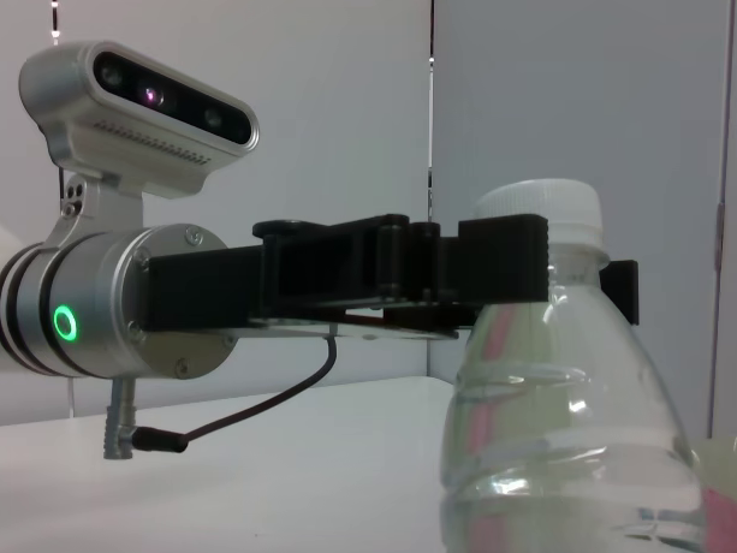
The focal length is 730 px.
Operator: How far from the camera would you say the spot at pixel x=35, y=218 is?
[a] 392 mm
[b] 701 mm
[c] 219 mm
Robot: [b]
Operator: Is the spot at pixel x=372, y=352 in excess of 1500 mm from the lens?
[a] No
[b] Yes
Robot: [a]
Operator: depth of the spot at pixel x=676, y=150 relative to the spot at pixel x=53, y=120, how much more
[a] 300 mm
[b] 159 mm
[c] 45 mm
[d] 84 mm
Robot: [a]
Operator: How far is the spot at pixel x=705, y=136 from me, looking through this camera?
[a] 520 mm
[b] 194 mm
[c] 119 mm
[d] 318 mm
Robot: [a]
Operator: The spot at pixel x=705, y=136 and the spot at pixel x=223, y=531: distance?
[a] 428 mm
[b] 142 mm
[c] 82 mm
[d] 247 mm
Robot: [a]
